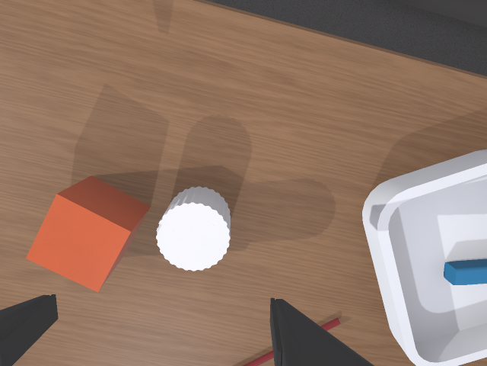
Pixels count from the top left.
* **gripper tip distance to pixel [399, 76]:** 0.161 metres
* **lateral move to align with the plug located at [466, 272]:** Right 0.156 metres
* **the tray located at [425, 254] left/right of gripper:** Right
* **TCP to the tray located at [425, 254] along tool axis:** 0.084 metres
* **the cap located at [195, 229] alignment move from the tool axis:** Right 0.003 metres, up 0.012 metres
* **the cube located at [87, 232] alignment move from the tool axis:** Left 0.045 metres, up 0.013 metres
